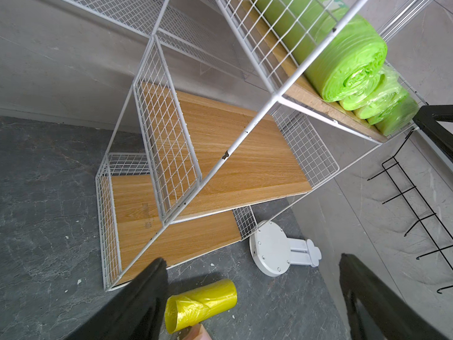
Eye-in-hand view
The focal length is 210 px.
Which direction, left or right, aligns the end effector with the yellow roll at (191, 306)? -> Going by the photo, left.
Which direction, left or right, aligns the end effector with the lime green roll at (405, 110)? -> Going by the photo, right.
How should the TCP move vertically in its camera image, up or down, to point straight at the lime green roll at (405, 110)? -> Direction: up.
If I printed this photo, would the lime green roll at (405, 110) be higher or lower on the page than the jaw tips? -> In the photo, the lime green roll at (405, 110) appears higher than the jaw tips.
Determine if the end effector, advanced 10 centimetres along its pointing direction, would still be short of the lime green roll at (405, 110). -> Yep
